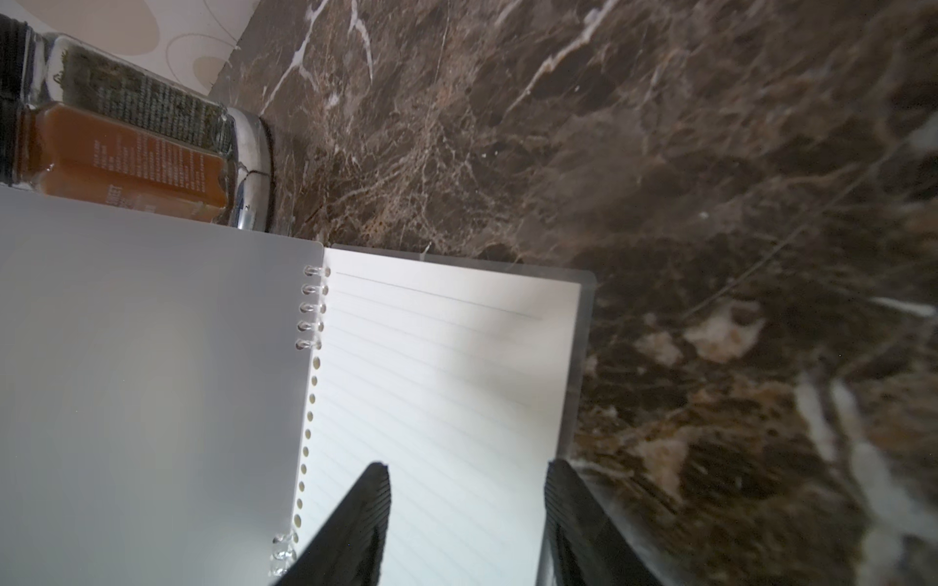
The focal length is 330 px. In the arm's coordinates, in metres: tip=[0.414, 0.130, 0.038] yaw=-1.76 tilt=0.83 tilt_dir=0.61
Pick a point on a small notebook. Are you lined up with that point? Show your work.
Small notebook: pixel (418, 357)
Where the gripper would land if lowered vertically: (512, 451)
Offset right in the picture ~ -0.047 m
Offset up in the picture ~ 0.027 m
Picture right, in the arm's axes = (cos(yaw), sin(yaw)) = (cos(-1.76), sin(-1.76)) = (-0.188, -0.982)
Picture up, in the arm's axes = (-sin(yaw), cos(yaw)) = (0.982, -0.188)
Move = offset right * picture right + offset up * picture up = -0.047 * (-0.188, -0.982) + 0.027 * (0.982, -0.188) = (0.035, 0.041) m
New position = tip + move = (0.414, 0.130) + (0.035, 0.041) = (0.449, 0.171) m
Length of the move = sqrt(0.035**2 + 0.041**2) = 0.054 m
Lined up (within 0.02 m)? 0.054 >= 0.02, so no
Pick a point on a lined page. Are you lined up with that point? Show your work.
Lined page: pixel (437, 391)
Where the gripper would land if lowered vertically: (512, 451)
Offset right in the picture ~ -0.034 m
Offset up in the picture ~ 0.015 m
Picture right, in the arm's axes = (cos(yaw), sin(yaw)) = (cos(-1.76), sin(-1.76)) = (-0.188, -0.982)
Picture up, in the arm's axes = (-sin(yaw), cos(yaw)) = (0.982, -0.188)
Move = offset right * picture right + offset up * picture up = -0.034 * (-0.188, -0.982) + 0.015 * (0.982, -0.188) = (0.021, 0.031) m
New position = tip + move = (0.414, 0.130) + (0.021, 0.031) = (0.435, 0.161) m
Length of the move = sqrt(0.021**2 + 0.031**2) = 0.037 m
Lined up (within 0.02 m)? 0.037 >= 0.02, so no
